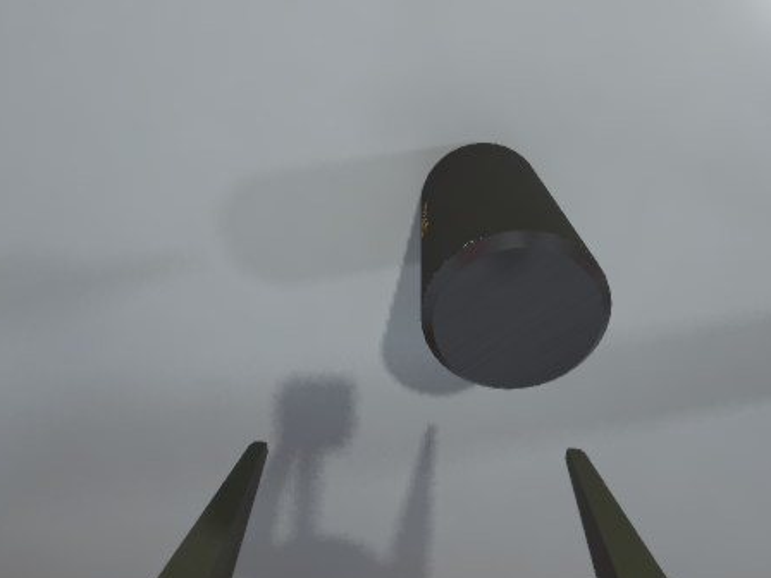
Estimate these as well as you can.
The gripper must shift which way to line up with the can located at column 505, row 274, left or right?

right

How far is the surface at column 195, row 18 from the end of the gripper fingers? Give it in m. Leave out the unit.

0.226

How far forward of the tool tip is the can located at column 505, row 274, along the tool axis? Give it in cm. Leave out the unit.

5.0

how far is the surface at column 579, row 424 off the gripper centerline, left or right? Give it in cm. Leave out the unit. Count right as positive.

11.6

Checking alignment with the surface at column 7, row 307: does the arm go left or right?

left

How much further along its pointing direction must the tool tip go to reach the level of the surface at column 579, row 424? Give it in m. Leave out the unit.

0.171

